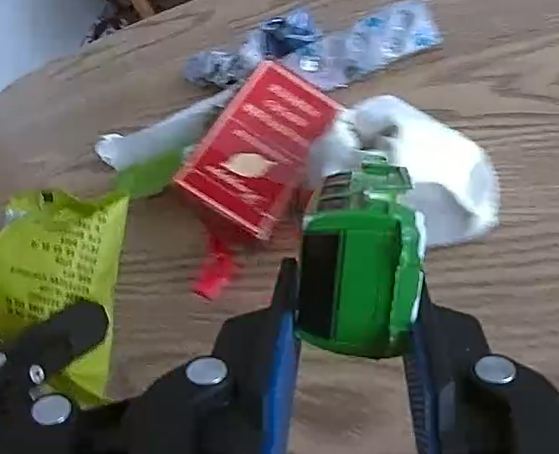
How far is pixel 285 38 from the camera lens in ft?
1.015

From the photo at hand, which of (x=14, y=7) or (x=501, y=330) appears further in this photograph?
(x=14, y=7)

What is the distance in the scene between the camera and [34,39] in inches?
54.87

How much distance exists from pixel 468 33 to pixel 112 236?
236 millimetres

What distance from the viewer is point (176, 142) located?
0.301 m

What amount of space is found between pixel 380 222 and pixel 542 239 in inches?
5.53

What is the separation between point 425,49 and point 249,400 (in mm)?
270

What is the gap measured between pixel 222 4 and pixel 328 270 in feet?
1.369

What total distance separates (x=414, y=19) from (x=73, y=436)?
0.277 m

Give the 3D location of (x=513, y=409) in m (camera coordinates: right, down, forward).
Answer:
(0.033, 0.029, 0.067)

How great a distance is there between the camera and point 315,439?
202mm

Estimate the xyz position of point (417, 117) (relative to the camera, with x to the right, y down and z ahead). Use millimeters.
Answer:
(57, -45, 204)

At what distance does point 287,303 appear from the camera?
10.2 centimetres

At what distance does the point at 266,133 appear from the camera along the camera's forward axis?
0.850 ft

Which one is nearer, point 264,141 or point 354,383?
point 354,383

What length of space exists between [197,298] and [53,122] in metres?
0.313

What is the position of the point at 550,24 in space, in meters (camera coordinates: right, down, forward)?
(0.160, -0.118, 0.255)

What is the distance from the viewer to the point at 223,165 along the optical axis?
0.255 metres

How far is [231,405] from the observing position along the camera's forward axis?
7.9 cm

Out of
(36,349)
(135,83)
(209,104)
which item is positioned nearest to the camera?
(36,349)

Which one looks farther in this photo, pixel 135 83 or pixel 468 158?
pixel 135 83

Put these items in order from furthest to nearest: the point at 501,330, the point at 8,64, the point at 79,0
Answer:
the point at 79,0
the point at 8,64
the point at 501,330

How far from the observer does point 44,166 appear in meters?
0.437
